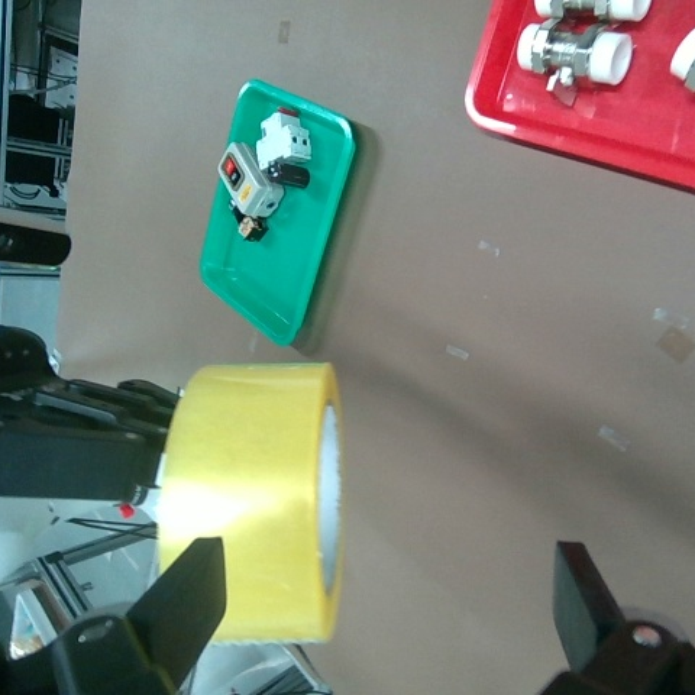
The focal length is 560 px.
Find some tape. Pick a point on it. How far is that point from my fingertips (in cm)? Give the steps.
Where the fingertips would meet: at (395, 553), depth ≈ 16.4 cm
Tape: at (252, 452), depth ≈ 21.5 cm
Ahead = object depth - fingertip depth = 21.5 - 16.4 = 5.1 cm
Right of the fingertips ≈ -5.8 cm
Down from the fingertips ≈ -2.0 cm
Distance = √(ahead² + right² + down²) = √(5.1² + (-5.8)² + (-2.0)²) = 8.0 cm
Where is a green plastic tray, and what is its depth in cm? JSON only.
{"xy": [265, 278], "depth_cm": 87.6}
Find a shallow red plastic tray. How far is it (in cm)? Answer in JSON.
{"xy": [646, 126], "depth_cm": 51.7}
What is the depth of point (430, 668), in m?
0.736
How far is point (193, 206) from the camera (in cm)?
99.3
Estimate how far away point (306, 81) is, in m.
0.794
